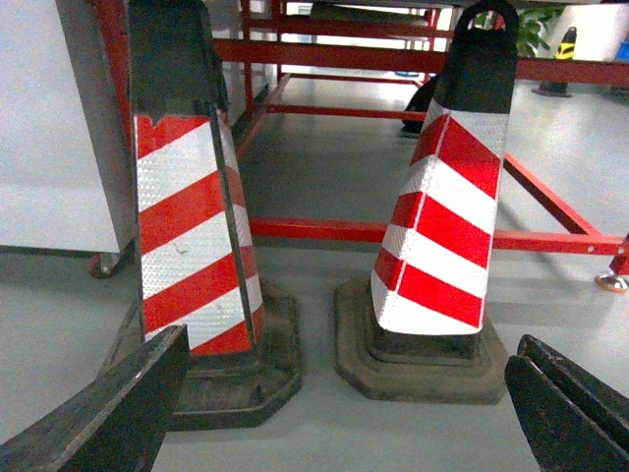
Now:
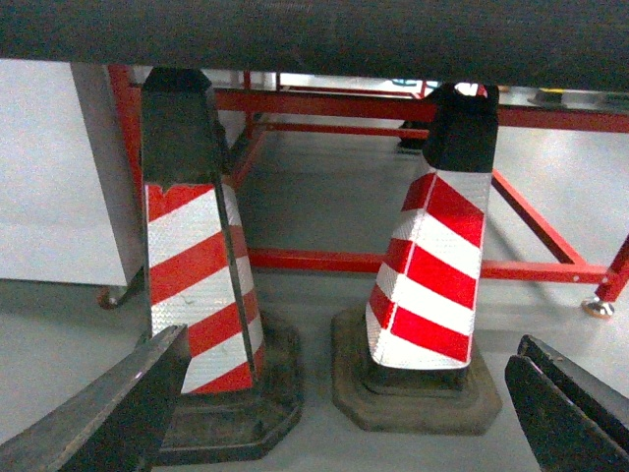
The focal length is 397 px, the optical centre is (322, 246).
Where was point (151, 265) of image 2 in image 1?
[141, 209]
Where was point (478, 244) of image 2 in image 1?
[493, 194]
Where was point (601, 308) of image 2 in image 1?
[616, 282]
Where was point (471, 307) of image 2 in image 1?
[484, 266]
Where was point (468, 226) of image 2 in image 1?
[482, 174]
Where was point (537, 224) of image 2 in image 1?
[547, 198]
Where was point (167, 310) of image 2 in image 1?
[158, 260]
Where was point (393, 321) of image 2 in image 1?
[401, 281]
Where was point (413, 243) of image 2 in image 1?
[423, 194]
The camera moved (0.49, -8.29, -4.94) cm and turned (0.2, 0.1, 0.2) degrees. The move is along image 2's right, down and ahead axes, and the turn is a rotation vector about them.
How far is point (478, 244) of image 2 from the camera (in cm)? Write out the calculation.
Match in image 1: (493, 194)
Lens distortion: small
Without the rotation = (493, 194) rotated by (-0.2, -0.1, -0.2) degrees = (492, 195)
Shift in y = 195 − 244 = -49 px
Pixels from centre = 195 − 246 = -51 px
Depth = (focal length × move down − pixels from centre × move ahead) ÷ shift = (397 × (-8.29) − (-51) × (-4.94)) ÷ (-49) = (-3291.13 − 251.94) ÷ (-49) = -3543.07 ÷ (-49) = 72.3 cm
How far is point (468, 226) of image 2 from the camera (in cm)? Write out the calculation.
Match in image 1: (482, 174)
Lens distortion: small
Without the rotation = (482, 174) rotated by (-0.2, -0.1, -0.2) degrees = (481, 175)
Shift in y = 175 − 226 = -51 px
Pixels from centre = 175 − 246 = -71 px
Depth = (focal length × move down − pixels from centre × move ahead) ÷ shift = (397 × (-8.29) − (-71) × (-4.94)) ÷ (-51) = (-3291.13 − 350.74) ÷ (-51) = -3641.87 ÷ (-51) = 71.4 cm
